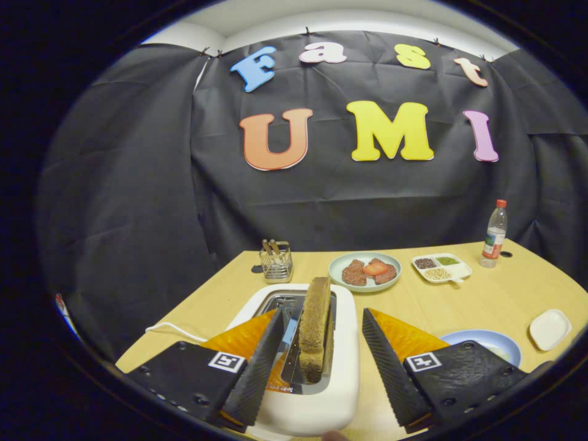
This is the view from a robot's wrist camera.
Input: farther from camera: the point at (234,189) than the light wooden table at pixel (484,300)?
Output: yes
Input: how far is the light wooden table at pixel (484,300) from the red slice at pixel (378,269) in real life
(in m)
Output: Best guess: 0.315 meters.
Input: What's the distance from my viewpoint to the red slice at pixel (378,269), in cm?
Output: That's 49.2 centimeters.
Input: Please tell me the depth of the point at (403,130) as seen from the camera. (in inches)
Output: I'd say 26.3 inches.
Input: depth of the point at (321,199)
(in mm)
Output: Depth: 798 millimeters.
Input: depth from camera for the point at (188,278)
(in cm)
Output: The camera is 77.6 centimeters from the point at (188,278).
